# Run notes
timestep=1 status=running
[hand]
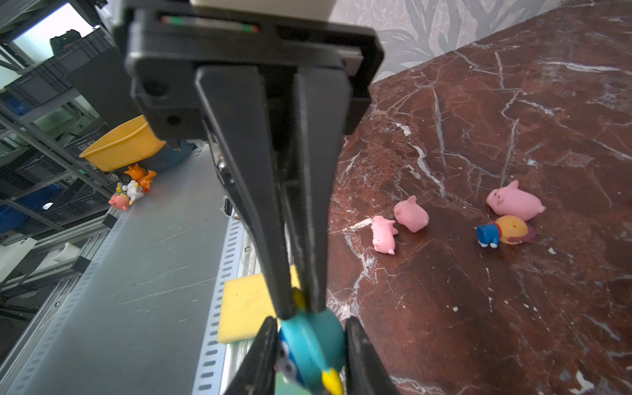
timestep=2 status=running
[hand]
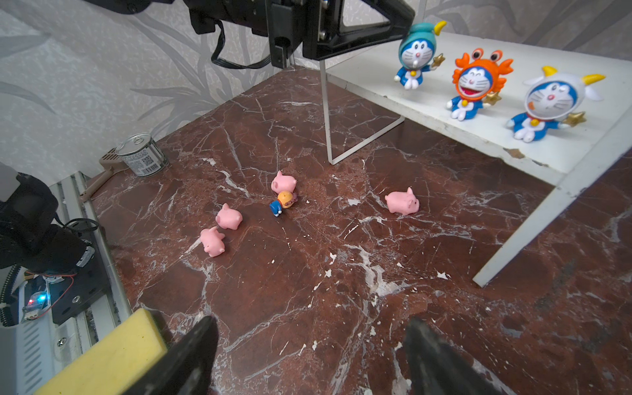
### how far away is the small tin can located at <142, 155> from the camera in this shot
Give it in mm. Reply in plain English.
Seen from the camera, the small tin can located at <142, 155> lies at a depth of 481 mm.

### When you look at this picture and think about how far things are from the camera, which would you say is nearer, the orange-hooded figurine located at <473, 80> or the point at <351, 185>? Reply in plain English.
Of the two, the orange-hooded figurine located at <473, 80> and the point at <351, 185>, the one nearest the camera is the orange-hooded figurine located at <473, 80>.

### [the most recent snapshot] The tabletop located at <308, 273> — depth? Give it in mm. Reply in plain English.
The picture puts the tabletop located at <308, 273> at a depth of 309 mm.

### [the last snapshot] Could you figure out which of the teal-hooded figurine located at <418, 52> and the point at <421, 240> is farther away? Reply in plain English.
Comparing how far the teal-hooded figurine located at <418, 52> and the point at <421, 240> are from the camera, the farther is the point at <421, 240>.

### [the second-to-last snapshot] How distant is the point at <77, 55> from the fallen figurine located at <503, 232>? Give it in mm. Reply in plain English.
The fallen figurine located at <503, 232> and the point at <77, 55> sit about 2344 mm from each other.

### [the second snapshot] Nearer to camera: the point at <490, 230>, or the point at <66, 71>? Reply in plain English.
Looking at the point at <490, 230> and the point at <66, 71>, what sits nearer the lens is the point at <490, 230>.

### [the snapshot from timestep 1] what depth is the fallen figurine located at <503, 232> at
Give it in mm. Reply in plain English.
The distance between the camera and the fallen figurine located at <503, 232> comes out to 237 mm.

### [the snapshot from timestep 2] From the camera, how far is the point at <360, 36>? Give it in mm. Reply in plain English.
Looking through the camera, the point at <360, 36> is about 187 mm away.

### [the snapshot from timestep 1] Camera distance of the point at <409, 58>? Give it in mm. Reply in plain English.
The distance between the camera and the point at <409, 58> comes out to 596 mm.

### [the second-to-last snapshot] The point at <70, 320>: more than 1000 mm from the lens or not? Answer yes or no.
No

